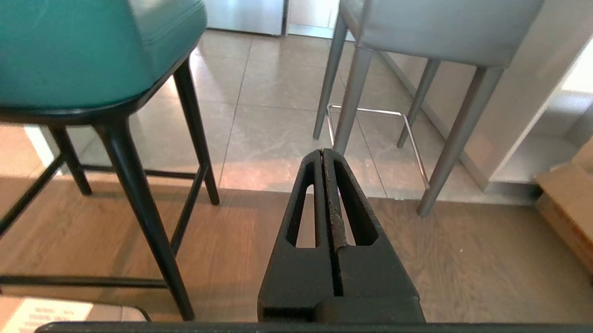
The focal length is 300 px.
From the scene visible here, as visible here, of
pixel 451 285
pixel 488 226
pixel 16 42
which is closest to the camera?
pixel 16 42

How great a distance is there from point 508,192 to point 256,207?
0.99 meters

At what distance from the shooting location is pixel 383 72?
6.577 ft

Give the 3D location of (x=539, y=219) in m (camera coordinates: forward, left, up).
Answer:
(1.093, -0.893, -0.192)

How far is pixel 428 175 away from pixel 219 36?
5.806ft

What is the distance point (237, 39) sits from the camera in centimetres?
218.6

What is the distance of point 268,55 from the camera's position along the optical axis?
2.01m

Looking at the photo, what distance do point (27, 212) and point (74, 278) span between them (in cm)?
42.4

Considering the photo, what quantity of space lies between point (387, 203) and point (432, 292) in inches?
12.99

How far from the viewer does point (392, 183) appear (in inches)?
44.94

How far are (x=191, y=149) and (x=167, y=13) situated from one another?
746 millimetres

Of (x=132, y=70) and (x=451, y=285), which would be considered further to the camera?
(x=451, y=285)

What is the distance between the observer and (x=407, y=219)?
1010 mm

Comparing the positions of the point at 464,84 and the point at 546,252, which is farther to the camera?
the point at 464,84

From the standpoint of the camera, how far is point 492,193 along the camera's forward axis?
1170 mm

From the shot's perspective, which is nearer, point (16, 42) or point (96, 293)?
point (16, 42)

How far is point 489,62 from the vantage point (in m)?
0.70

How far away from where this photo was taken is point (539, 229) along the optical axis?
1.05 meters

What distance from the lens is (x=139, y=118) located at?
1262 mm

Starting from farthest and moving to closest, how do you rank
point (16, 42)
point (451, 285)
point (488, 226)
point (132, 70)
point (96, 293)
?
point (488, 226) > point (451, 285) > point (96, 293) > point (132, 70) > point (16, 42)

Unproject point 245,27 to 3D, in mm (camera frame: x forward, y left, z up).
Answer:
(2263, 397, 1064)

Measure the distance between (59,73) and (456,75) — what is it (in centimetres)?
138.7

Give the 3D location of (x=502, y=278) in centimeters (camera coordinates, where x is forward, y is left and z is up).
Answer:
(87.9, -60.9, -32.9)
